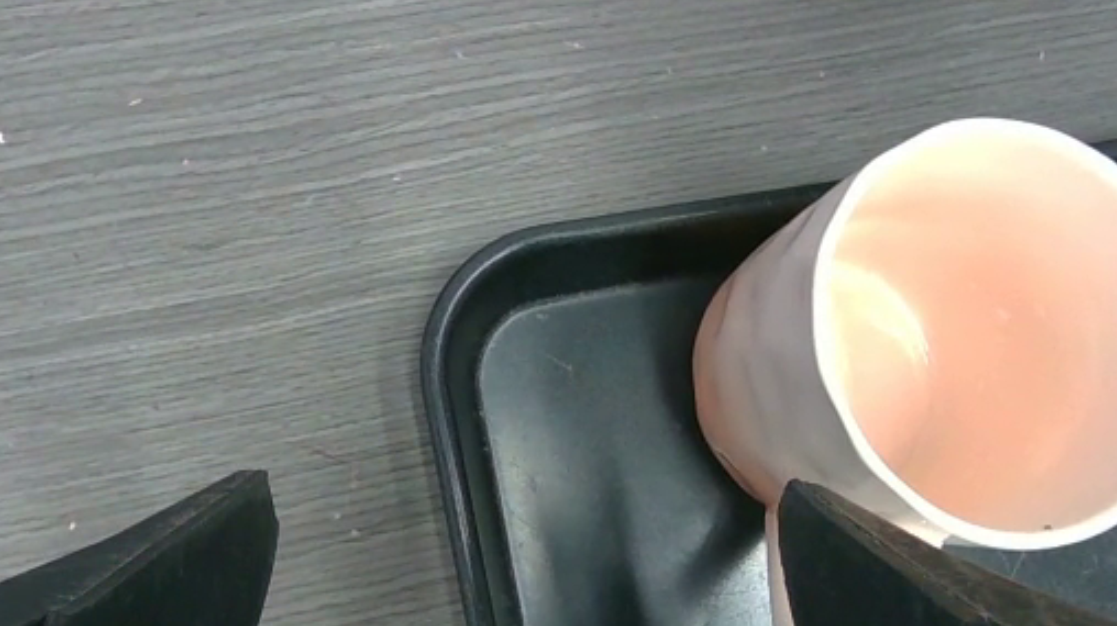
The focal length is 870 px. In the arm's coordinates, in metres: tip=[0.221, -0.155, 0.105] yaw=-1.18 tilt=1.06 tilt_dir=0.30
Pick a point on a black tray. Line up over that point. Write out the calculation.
Black tray: at (607, 545)
Spot straight below the gripper: (481, 507)
Offset right in the image ≈ 0.038 m
Offset up in the image ≈ -0.009 m
Image right, in the arm's axes = (cos(yaw), sin(yaw)) = (cos(-1.18), sin(-1.18)) = (0.381, -0.925)
Image up, in the arm's axes = (-sin(yaw), cos(yaw)) = (0.925, 0.381)
Move = offset right * image right + offset up * image up = 0.038 * (0.381, -0.925) + (-0.009) * (0.925, 0.381) = (0.006, -0.039) m
Goal = tip + move = (0.221, -0.155) + (0.006, -0.039) = (0.227, -0.194) m
Distance to move = sqrt(0.006^2 + (-0.039)^2) = 0.039 m
Lined up before moving (within 0.02 m)? 0.039 >= 0.02, so no
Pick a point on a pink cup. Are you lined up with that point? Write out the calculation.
Pink cup: at (964, 348)
Spot straight below the gripper: (481, 507)
Offset right in the image ≈ 0.133 m
Offset up in the image ≈ 0.046 m
Image right, in the arm's axes = (cos(yaw), sin(yaw)) = (cos(-1.18), sin(-1.18)) = (0.381, -0.925)
Image up, in the arm's axes = (-sin(yaw), cos(yaw)) = (0.925, 0.381)
Move = offset right * image right + offset up * image up = 0.133 * (0.381, -0.925) + 0.046 * (0.925, 0.381) = (0.093, -0.105) m
Goal = tip + move = (0.221, -0.155) + (0.093, -0.105) = (0.314, -0.260) m
Distance to move = sqrt(0.093^2 + (-0.105)^2) = 0.140 m
Lined up (within 0.02 m)? 0.140 >= 0.02, so no
